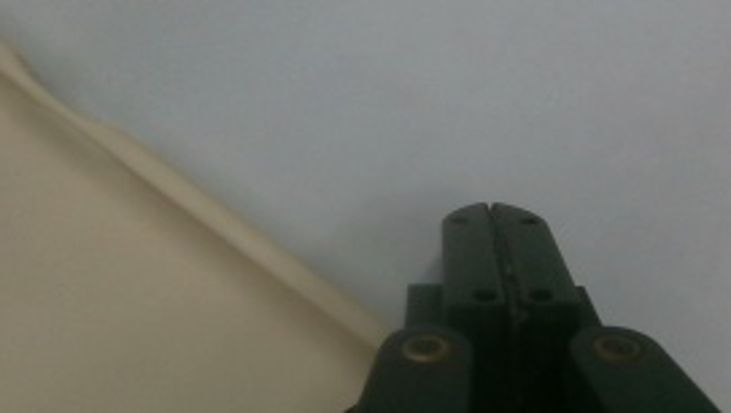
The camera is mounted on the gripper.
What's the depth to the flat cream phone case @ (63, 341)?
Somewhere near 3 in.
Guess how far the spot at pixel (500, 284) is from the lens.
The spot at pixel (500, 284) sits about 3 in away.
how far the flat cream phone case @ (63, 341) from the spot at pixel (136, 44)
2 in or so.
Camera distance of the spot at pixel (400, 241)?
Estimated at 4 in.
